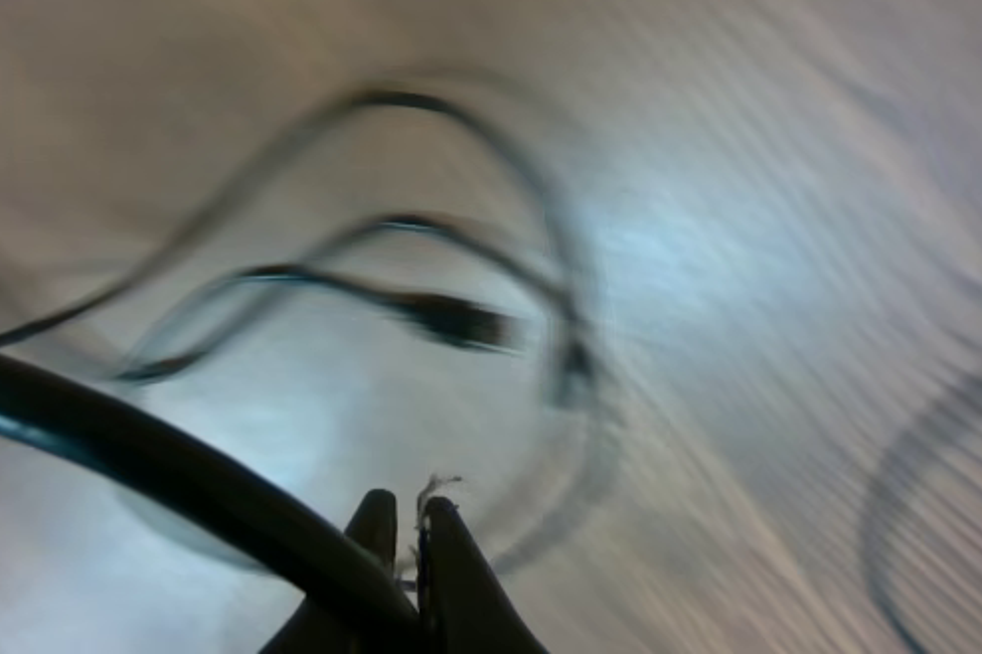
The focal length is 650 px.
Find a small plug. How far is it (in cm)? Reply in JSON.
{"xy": [458, 323], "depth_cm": 26.4}
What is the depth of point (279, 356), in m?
0.276
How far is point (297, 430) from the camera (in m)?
0.284
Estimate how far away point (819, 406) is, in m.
0.257
